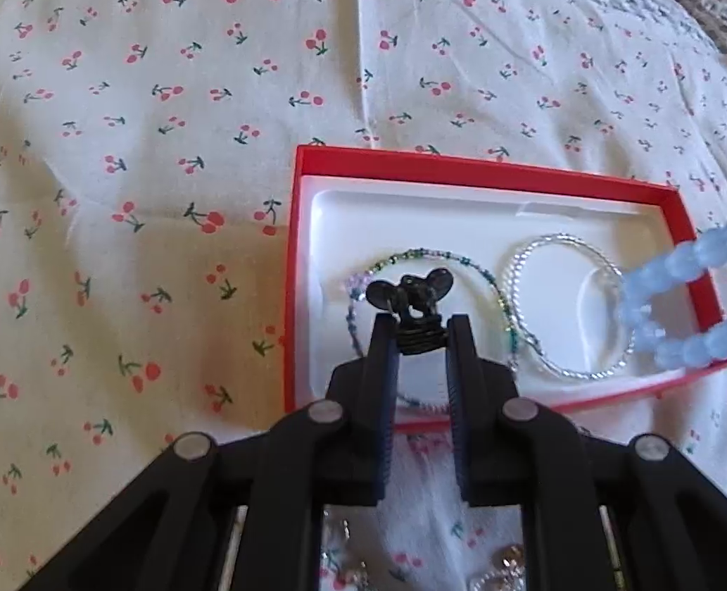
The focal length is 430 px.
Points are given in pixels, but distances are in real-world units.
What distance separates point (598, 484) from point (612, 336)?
0.108 meters

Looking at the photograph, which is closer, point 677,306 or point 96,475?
point 96,475

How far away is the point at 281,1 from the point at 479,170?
16.6 centimetres

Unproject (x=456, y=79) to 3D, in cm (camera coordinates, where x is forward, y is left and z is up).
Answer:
(23.0, -5.4, 12.8)

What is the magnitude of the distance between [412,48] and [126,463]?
257mm

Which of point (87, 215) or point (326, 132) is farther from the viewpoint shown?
point (326, 132)

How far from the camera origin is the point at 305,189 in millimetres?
146

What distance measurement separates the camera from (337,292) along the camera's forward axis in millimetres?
141

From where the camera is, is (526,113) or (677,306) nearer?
(677,306)

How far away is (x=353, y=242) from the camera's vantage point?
0.491 ft

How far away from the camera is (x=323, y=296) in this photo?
0.138 meters

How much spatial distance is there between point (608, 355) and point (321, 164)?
13.2cm

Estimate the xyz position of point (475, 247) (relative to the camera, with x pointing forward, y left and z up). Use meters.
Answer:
(0.158, -0.042, 0.018)

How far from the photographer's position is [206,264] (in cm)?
17.1

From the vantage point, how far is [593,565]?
0.149ft

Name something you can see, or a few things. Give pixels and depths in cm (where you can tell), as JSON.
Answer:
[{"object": "black hair clip", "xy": [412, 294], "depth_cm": 12.9}, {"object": "blue bead bracelet", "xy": [685, 301]}, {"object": "red jewelry box", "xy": [685, 229], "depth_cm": 16.1}]

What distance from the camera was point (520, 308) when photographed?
0.152 metres

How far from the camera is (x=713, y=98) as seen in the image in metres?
0.271
